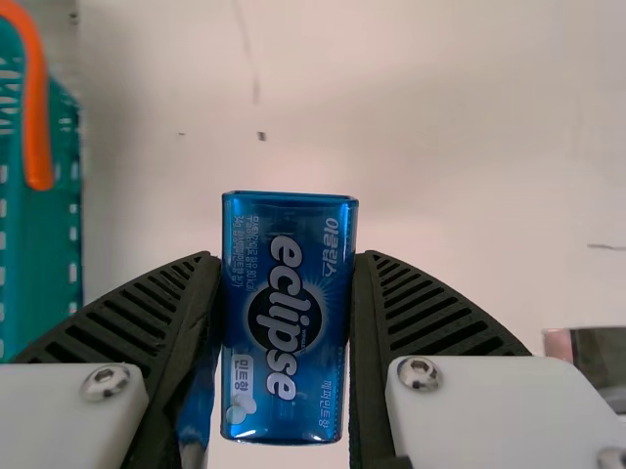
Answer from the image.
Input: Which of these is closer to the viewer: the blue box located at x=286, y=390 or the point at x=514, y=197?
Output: That would be the blue box located at x=286, y=390.
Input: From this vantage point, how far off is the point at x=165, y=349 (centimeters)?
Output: Approximately 7.9 centimeters.
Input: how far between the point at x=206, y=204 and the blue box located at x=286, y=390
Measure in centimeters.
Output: Looks like 17.5 centimeters.
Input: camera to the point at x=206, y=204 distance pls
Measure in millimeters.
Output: 261 millimeters.
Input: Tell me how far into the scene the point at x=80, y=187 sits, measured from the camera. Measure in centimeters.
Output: About 26.1 centimeters.
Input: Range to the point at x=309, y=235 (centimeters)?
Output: Around 10.8 centimeters.
